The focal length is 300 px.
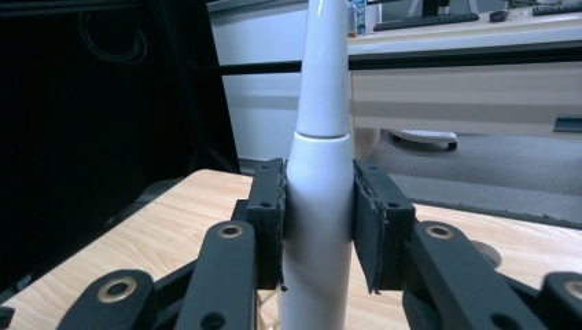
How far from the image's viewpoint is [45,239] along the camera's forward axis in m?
1.16

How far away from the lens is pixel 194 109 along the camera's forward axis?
147.1 cm

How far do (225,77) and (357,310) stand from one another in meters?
1.53

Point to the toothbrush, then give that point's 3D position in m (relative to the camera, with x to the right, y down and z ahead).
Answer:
[319,200], at (0.009, 0.011, 0.090)

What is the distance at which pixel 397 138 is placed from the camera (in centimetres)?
195.1

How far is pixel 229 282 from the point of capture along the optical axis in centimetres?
5.5

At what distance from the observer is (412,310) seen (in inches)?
2.70

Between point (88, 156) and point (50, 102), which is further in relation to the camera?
point (88, 156)

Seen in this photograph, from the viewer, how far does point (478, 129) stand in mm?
1217

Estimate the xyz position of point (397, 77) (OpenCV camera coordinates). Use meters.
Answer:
(0.454, -0.369, 1.263)

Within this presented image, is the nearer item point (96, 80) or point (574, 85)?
point (574, 85)

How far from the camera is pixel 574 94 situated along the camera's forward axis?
40.38 inches

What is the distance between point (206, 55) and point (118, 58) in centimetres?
37.1

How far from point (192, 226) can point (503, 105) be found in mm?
1212

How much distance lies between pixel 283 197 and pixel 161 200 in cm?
56.5

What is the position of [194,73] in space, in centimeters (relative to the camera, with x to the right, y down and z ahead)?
(-46.0, -43.5, 142.2)

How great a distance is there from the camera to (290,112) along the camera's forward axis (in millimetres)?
1559

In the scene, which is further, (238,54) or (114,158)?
(238,54)
